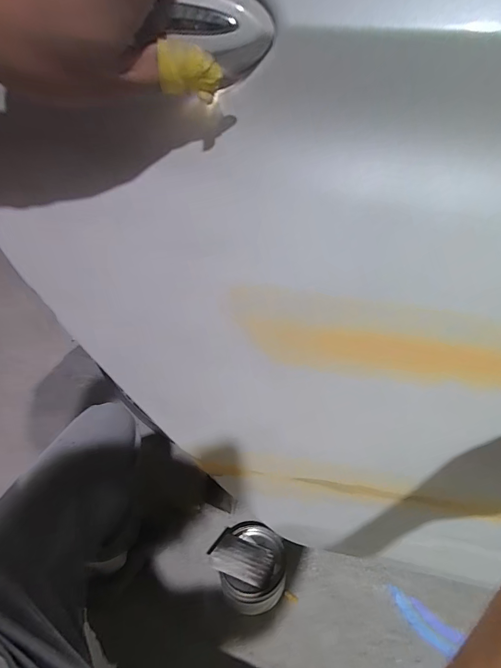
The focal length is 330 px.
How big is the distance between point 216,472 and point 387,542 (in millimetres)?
257

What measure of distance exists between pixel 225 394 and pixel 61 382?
1.268 meters

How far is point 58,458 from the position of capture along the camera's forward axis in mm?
492

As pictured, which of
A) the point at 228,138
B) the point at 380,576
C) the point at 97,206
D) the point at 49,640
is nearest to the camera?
the point at 228,138

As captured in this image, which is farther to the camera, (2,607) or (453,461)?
(2,607)

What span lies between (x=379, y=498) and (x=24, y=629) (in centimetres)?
47.2

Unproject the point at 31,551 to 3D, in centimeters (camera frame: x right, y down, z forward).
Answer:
(-29.8, 30.0, 43.5)

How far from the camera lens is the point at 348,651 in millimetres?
578

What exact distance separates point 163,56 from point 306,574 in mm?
907

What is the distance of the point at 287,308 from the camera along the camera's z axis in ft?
0.849

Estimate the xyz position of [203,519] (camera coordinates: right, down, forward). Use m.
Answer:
(-0.123, 0.504, 0.835)

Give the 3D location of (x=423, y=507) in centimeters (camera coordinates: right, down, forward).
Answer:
(20.2, 20.3, 34.7)

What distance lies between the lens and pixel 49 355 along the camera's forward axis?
139.8cm

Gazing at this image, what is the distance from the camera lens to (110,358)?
1.093 ft

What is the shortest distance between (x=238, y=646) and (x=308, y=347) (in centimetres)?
71.2

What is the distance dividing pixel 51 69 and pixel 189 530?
89.4 cm

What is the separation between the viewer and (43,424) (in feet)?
3.696

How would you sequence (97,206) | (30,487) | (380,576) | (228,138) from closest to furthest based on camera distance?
(228,138)
(97,206)
(30,487)
(380,576)

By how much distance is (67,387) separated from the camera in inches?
53.06

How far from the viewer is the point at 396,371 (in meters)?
0.273

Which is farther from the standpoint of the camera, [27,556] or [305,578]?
[305,578]

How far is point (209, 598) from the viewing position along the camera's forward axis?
2.236 ft

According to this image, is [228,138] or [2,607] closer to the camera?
[228,138]
